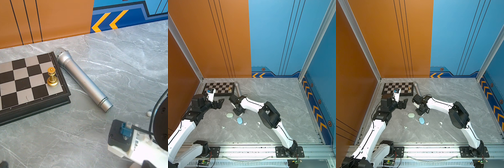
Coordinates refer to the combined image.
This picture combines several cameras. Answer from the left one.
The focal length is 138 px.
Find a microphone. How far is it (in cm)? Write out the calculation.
Position in the image: (83, 78)
Edge pixels: (56, 49), (107, 110)
Size in the image = √((107 − 56)² + (110 − 49)²) = 80 px
Real size ≈ 22.7 cm
Distance = focal length × real size / size in the image = 138 × 22.7 / 80 = 39.2 cm
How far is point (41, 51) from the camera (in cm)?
48.0
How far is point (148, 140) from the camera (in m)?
0.200
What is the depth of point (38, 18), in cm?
47.1
